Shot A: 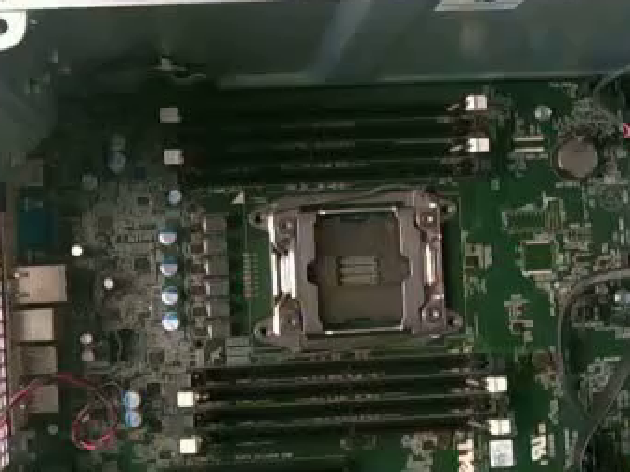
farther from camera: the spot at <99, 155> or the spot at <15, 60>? the spot at <99, 155>
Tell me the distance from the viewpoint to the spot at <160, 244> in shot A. 35.3 cm
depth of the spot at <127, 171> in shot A 35.3 cm
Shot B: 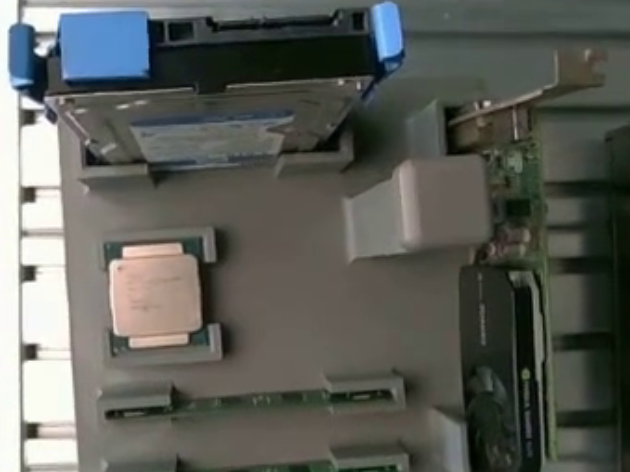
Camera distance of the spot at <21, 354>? 35.6 cm
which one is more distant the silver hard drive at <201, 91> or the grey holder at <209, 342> the grey holder
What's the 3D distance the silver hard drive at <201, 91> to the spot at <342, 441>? 21.1 cm
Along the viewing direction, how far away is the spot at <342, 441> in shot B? 36.4 cm
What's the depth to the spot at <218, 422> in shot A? 35.0 cm
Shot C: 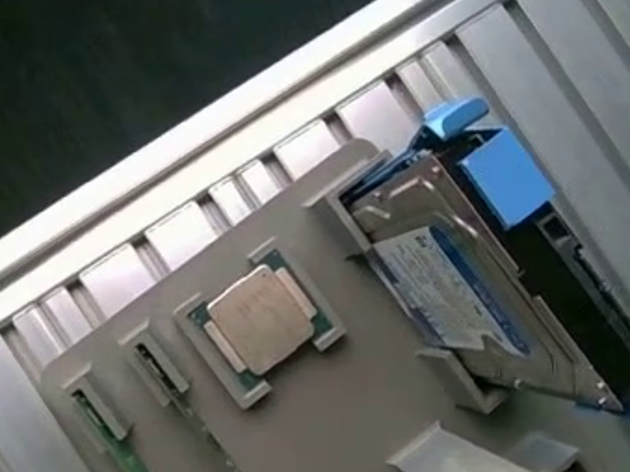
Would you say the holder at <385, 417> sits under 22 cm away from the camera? no
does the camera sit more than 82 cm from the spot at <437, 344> no
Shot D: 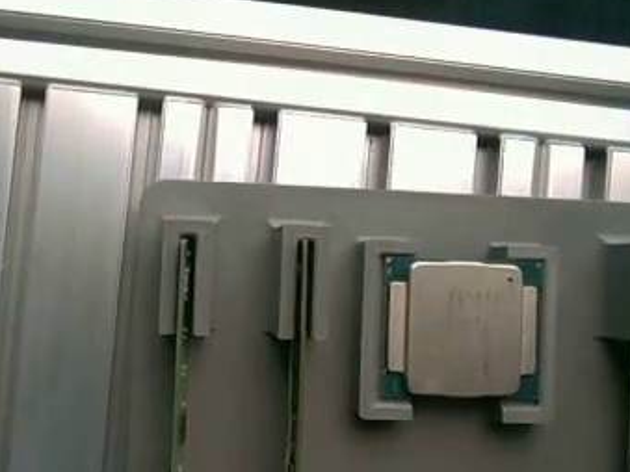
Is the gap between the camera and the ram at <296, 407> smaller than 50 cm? yes
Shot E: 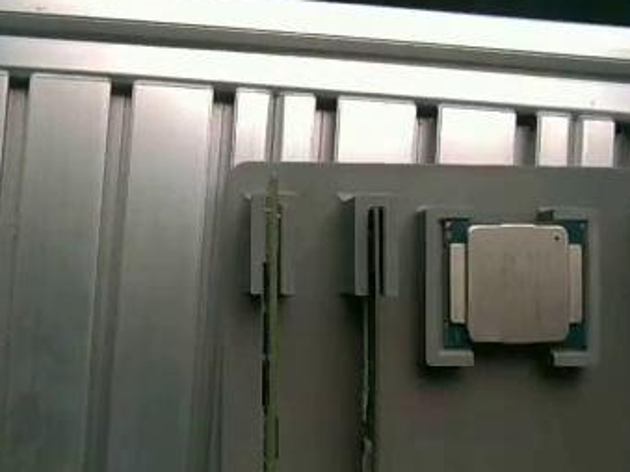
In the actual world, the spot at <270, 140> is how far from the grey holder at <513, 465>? 15.3 cm
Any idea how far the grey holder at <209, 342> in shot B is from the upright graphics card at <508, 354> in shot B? 13.6 cm
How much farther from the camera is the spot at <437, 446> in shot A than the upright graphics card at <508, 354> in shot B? 5.8 cm
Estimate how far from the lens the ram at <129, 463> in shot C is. 33.2 cm
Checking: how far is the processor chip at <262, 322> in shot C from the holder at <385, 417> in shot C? 8.0 cm
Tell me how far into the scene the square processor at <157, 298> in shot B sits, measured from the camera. 34.4 cm
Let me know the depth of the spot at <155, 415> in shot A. 34.9 cm
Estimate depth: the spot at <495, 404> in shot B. 32.2 cm
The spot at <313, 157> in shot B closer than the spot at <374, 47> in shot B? no
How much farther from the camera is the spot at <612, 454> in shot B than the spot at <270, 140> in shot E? 10.9 cm
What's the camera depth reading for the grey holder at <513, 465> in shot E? 28.1 cm
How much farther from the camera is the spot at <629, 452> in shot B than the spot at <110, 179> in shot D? 13.2 cm
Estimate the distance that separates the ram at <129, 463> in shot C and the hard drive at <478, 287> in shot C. 18.0 cm
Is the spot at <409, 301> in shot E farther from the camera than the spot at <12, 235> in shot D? yes
